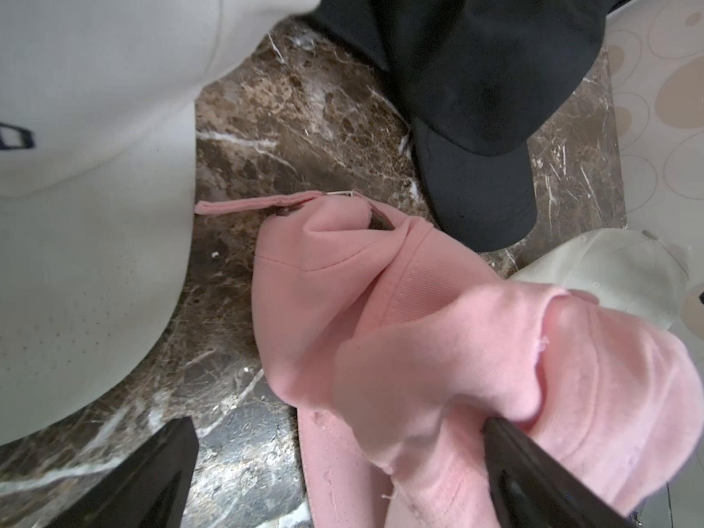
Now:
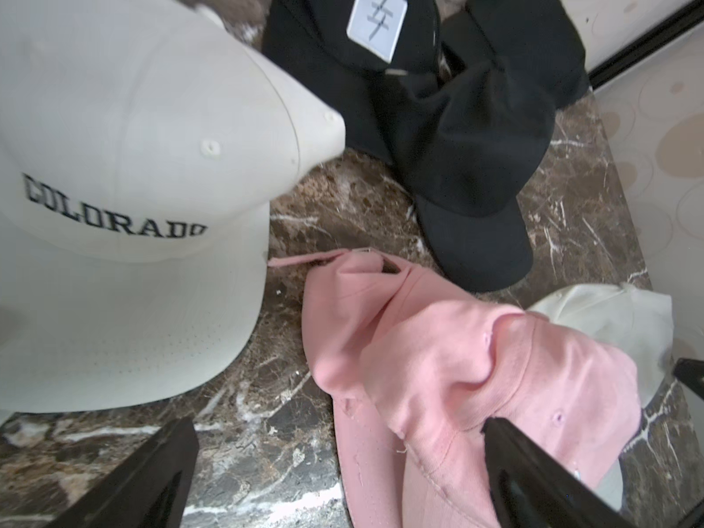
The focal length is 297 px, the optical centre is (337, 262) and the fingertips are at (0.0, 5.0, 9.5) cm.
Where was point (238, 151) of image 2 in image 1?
out of view
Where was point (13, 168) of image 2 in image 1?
out of view
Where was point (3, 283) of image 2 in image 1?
out of view
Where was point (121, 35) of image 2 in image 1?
out of view
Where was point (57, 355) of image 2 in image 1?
out of view
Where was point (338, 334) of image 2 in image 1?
[305, 321]
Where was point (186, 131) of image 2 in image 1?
out of view
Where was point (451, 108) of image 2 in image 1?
out of view
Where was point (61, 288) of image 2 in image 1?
out of view
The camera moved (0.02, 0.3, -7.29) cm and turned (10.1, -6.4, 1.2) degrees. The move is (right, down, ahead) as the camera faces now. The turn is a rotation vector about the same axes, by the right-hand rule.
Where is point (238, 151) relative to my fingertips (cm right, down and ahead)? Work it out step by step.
Match in image 1: out of view, so can't triangulate
Depth by eye ≈ 13.0 cm
Right of the camera ≈ -4.4 cm
Down from the camera ≈ -4.6 cm
From the fingertips = (right, down, depth) - fingertips = (-4.4, -4.6, 13.0) - (0.0, 5.0, 9.5) = (-4.4, -9.6, 3.5) cm
Would the fingertips close on that exact spot? no
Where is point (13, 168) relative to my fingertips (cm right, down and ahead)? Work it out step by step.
Match in image 1: out of view, so can't triangulate
Depth by eye ≈ 13.3 cm
Right of the camera ≈ -14.6 cm
Down from the camera ≈ -4.0 cm
From the fingertips = (right, down, depth) - fingertips = (-14.6, -4.0, 13.3) - (0.0, 5.0, 9.5) = (-14.6, -9.0, 3.8) cm
Would the fingertips close on that exact spot? no
